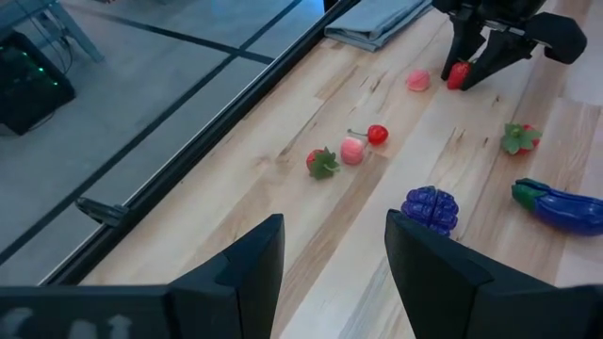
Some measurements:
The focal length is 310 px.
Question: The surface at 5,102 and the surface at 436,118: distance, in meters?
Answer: roughly 2.735 m

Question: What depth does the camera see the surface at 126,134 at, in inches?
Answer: 74.0 in, roughly.

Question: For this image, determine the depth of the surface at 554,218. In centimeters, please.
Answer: Roughly 26.9 cm.

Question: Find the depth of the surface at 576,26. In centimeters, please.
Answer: I'd say 29.7 cm.

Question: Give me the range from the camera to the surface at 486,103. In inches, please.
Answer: Close to 15.2 in.

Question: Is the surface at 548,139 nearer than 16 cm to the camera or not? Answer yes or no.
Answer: No

